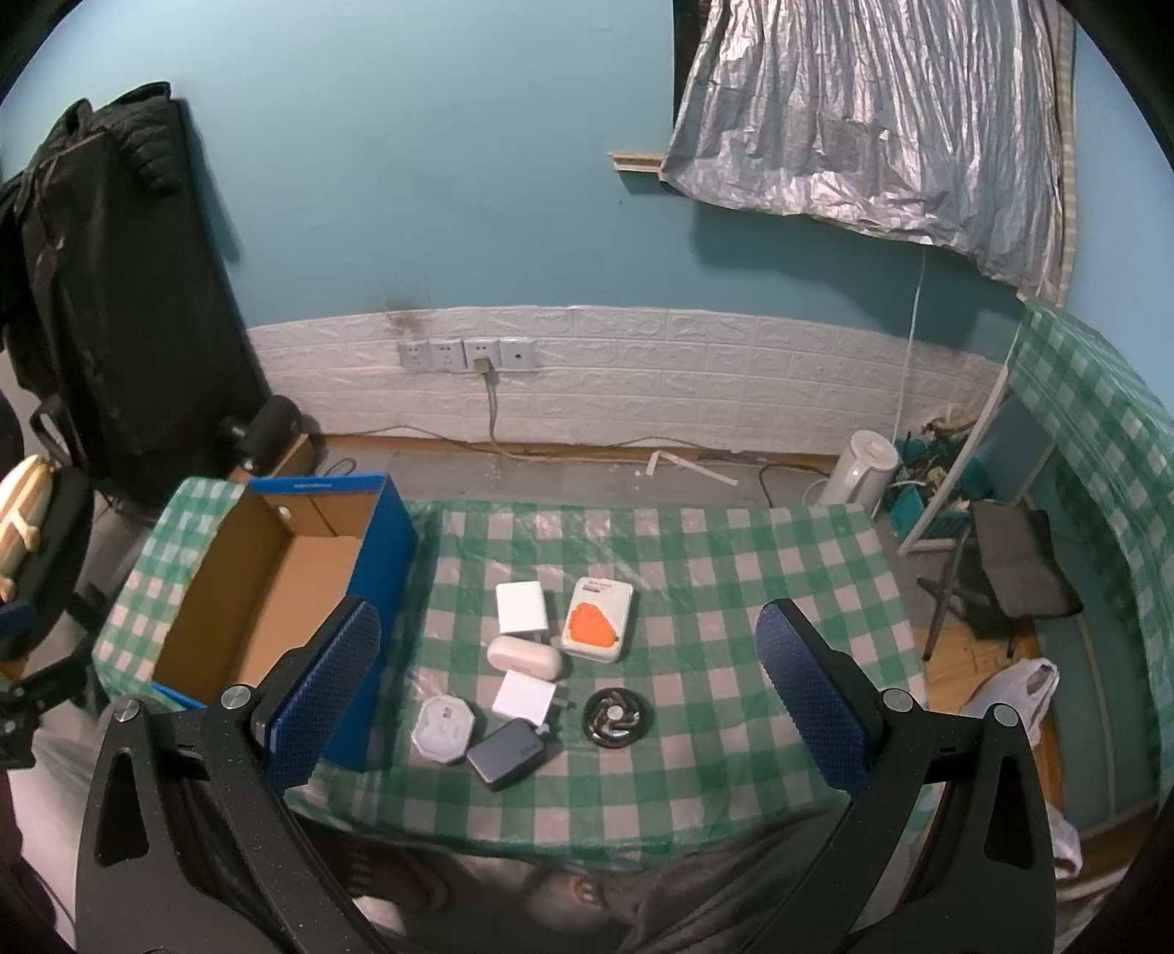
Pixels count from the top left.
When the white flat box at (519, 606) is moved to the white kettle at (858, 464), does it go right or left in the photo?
Right

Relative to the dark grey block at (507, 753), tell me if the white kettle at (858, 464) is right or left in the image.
Right

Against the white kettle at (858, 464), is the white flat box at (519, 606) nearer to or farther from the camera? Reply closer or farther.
Closer

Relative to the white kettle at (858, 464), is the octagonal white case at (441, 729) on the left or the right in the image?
Left

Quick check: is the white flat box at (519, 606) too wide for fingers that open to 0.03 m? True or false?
True

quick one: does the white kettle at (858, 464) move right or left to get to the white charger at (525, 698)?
Left

